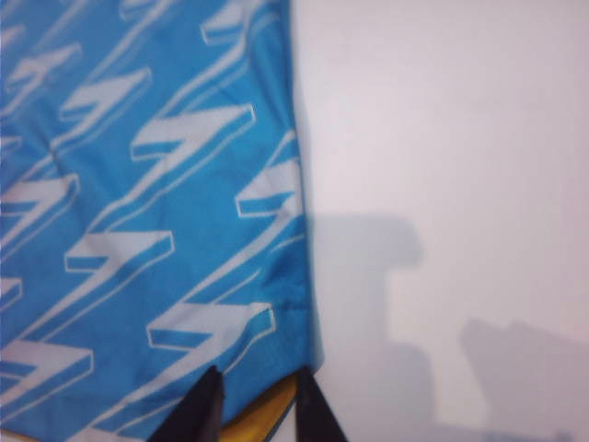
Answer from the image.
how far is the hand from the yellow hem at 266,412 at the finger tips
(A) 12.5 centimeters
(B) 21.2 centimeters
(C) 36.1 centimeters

(A)

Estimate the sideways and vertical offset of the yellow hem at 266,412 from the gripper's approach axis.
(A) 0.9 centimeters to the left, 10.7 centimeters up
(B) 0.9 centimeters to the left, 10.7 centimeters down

(B)

